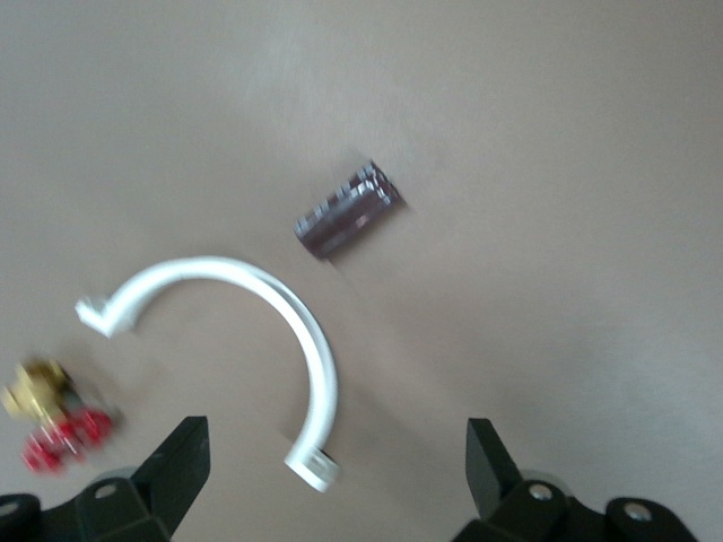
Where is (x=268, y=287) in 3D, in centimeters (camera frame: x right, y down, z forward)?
(-5.9, 0.7, 26.8)

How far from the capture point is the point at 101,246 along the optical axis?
0.308m

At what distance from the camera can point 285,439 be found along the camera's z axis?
30.1cm

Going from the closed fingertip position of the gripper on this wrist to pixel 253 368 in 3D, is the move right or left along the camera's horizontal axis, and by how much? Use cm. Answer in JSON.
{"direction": "left", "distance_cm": 6.6}

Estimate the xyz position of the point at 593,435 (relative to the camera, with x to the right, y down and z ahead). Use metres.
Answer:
(0.140, 0.098, 0.267)

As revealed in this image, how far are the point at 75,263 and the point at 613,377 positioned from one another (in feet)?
1.211

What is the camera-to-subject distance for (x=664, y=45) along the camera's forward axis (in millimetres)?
238

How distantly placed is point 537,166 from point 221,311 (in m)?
0.222

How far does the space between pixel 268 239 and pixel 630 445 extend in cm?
26.0

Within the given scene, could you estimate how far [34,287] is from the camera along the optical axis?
0.321 meters

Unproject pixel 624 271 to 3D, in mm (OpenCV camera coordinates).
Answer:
(151, -2, 254)

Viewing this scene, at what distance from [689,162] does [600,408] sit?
151mm

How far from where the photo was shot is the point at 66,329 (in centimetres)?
32.0

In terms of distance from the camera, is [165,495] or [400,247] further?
[400,247]

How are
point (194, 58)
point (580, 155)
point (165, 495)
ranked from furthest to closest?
point (194, 58), point (580, 155), point (165, 495)

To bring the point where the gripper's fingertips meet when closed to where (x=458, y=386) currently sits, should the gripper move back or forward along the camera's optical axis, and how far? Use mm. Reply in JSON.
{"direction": "forward", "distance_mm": 113}

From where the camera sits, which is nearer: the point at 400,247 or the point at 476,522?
the point at 476,522

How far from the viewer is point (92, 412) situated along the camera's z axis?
0.986 feet

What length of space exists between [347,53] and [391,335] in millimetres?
177

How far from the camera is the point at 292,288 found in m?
0.288

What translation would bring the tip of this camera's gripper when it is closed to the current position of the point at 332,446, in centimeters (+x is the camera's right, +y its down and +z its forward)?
(-1.2, 5.3, 13.1)

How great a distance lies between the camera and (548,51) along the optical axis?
24.8 centimetres

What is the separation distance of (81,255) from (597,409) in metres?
0.361

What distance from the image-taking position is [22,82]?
30.4cm

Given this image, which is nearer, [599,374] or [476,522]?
[476,522]

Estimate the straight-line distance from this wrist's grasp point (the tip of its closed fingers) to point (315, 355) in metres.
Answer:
0.105

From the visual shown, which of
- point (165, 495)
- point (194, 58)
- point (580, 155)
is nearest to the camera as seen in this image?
point (165, 495)
